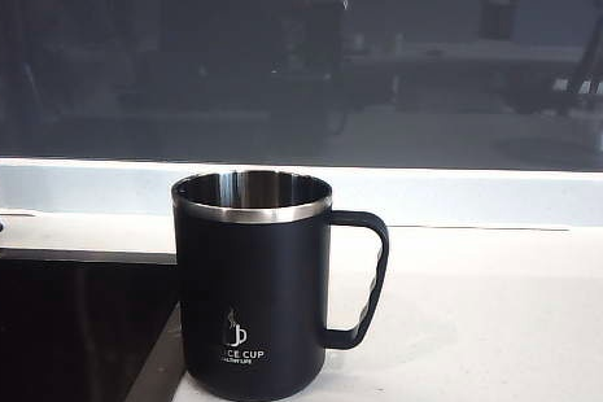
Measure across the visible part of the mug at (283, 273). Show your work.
Real size ≈ 12.5 cm
Endpoints: (276, 172), (293, 393)
Apparent size = √((293 − 276)² + (393 − 172)²) = 222 px
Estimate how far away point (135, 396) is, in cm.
31.8
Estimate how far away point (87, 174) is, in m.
0.604
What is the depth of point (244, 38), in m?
0.558
